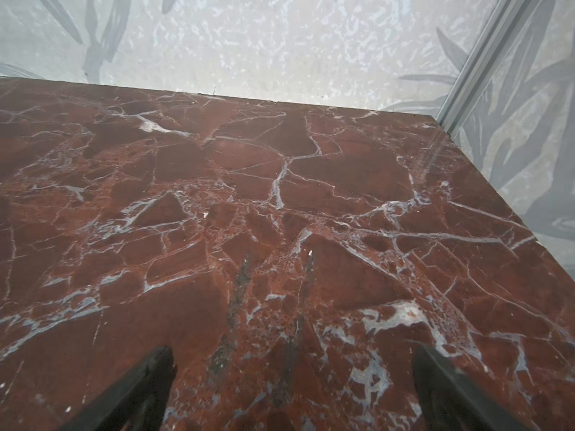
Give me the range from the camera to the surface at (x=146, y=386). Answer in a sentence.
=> From where the picture was taken, the surface at (x=146, y=386) is about 3.0 in away.
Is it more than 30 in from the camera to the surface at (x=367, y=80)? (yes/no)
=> No.
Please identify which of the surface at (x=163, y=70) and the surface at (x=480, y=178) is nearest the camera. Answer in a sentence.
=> Of the surface at (x=163, y=70) and the surface at (x=480, y=178), the shallower in depth is the surface at (x=480, y=178).
